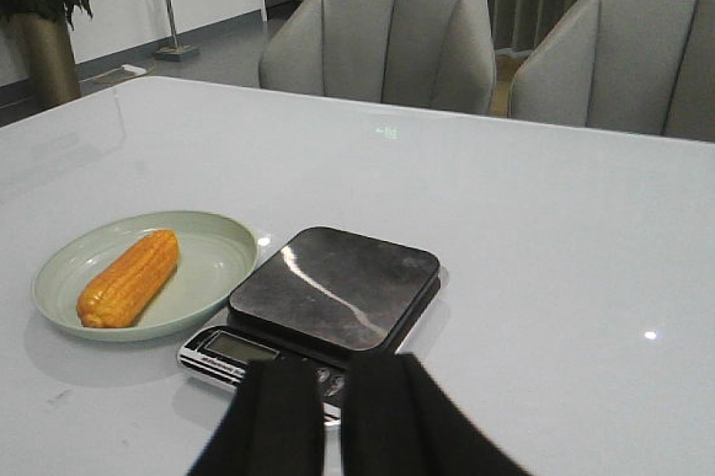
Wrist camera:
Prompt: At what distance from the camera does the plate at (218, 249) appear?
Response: About 23.5 in

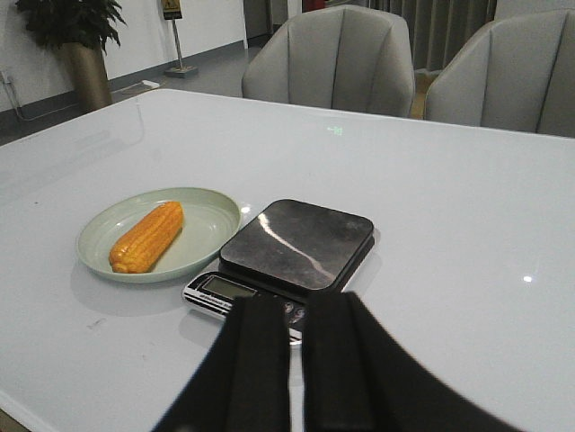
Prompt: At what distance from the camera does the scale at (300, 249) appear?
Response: About 18.5 in

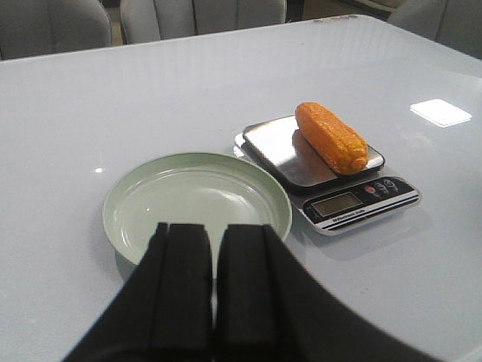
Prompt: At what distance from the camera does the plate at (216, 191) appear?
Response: About 19.9 in

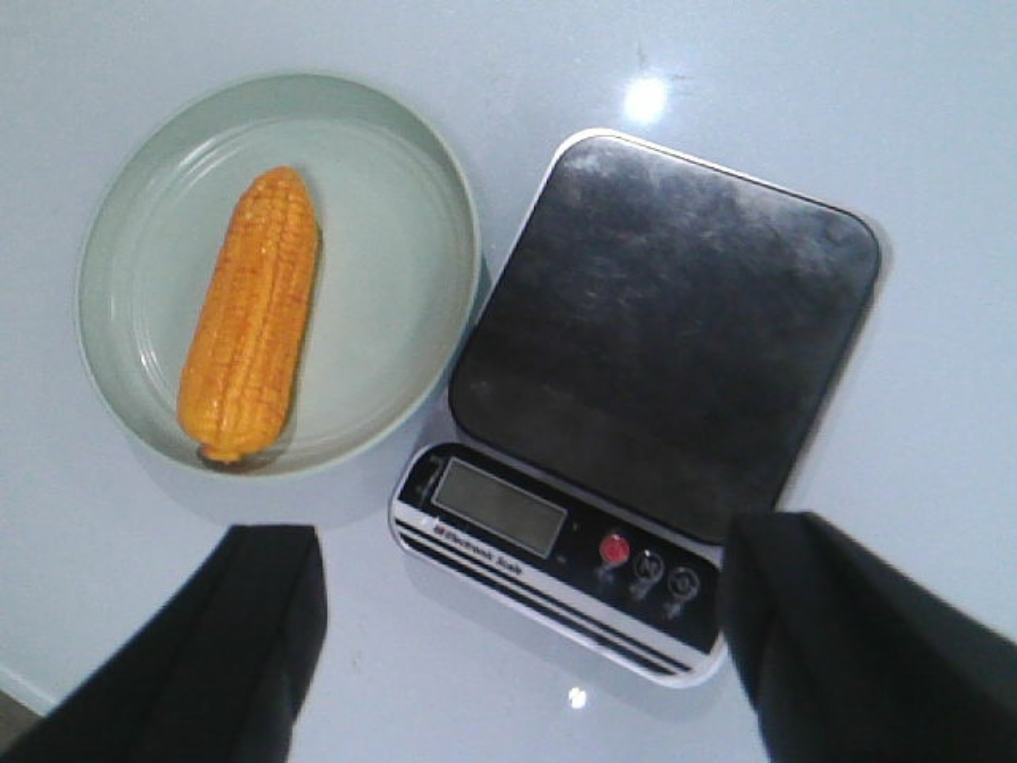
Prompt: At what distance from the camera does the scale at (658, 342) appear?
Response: About 12.2 in

